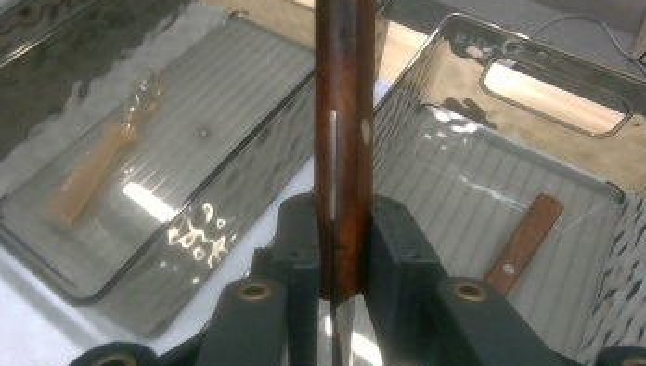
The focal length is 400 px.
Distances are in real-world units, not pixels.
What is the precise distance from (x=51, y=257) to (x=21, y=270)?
0.061 ft

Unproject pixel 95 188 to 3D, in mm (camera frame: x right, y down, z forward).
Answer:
(-150, 4, 257)

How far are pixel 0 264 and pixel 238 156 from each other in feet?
0.563

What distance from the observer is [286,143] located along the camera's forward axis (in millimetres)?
236

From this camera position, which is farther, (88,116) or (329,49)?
(88,116)

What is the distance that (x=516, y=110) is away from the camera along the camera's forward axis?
0.917 ft

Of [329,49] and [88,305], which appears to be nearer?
[329,49]

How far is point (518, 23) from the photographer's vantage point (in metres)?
1.467

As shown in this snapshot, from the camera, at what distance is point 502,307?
0.067m

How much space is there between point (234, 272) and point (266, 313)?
180 millimetres

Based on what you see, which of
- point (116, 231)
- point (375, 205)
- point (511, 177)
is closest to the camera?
point (375, 205)

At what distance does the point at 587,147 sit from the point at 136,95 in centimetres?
31.6

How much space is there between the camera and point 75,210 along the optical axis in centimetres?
24.3

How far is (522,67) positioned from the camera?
0.258 m

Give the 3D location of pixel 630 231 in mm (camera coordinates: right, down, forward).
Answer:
(178, 28, 240)

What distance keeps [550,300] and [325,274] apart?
0.653ft

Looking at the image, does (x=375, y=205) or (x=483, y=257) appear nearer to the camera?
(x=375, y=205)

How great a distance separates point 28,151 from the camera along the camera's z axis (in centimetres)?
25.4

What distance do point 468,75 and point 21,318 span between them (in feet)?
1.036

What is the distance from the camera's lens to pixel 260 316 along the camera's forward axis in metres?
0.063

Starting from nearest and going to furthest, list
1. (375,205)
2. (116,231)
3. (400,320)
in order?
(400,320)
(375,205)
(116,231)

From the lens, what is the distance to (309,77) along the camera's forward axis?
222mm

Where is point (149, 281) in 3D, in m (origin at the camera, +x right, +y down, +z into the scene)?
(-0.079, 0.045, 0.177)
